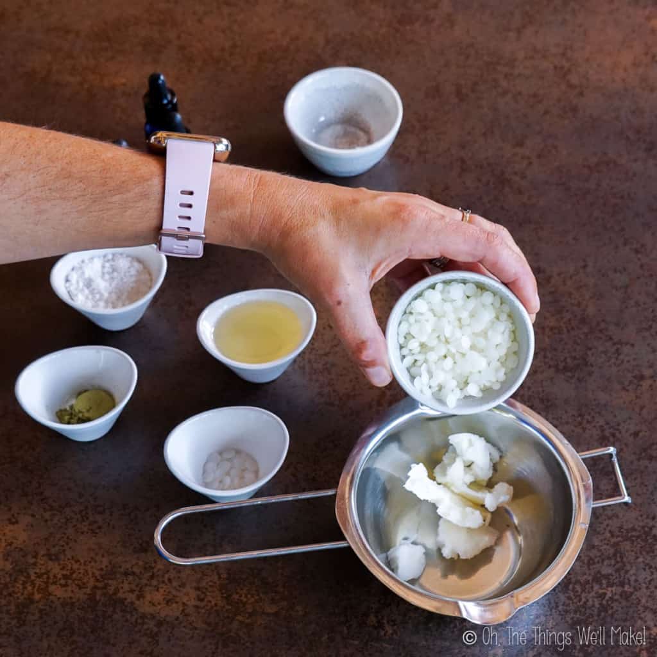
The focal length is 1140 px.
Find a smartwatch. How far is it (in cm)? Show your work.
Position in the image: (187, 188)
Endpoints: (180, 256), (192, 135)
Apparent span = √((192 - 180)² + (256 - 135)²) = 122 px
Actual span ≈ 7.0 cm
Depth = focal length · actual span / apparent span = 1140 · 7.0 / 122 = 65.4 cm
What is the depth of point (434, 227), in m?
0.637
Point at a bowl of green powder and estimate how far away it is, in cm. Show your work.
Position in the image: (78, 390)
Endpoints: (18, 400), (136, 380)
Apparent span = √((136 - 18)² + (400 - 380)²) = 120 px
Actual span ≈ 7.4 cm
Depth = focal length · actual span / apparent span = 1140 · 7.4 / 120 = 70.3 cm
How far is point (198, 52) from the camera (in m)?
0.894
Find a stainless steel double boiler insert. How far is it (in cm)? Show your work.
Position in the image: (520, 520)
Endpoints: (162, 520), (628, 500)
Apparent span = √((628 - 162)² + (520 - 500)²) = 466 px
Actual span ≈ 27.4 cm
Depth = focal length · actual span / apparent span = 1140 · 27.4 / 466 = 67.0 cm
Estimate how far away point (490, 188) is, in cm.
81.7
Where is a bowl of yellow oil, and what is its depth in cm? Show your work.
Position in the image: (256, 331)
Endpoints: (199, 339), (316, 323)
Apparent span = √((316 - 199)² + (339 - 323)²) = 118 px
Actual span ≈ 7.5 cm
Depth = focal length · actual span / apparent span = 1140 · 7.5 / 118 = 72.5 cm
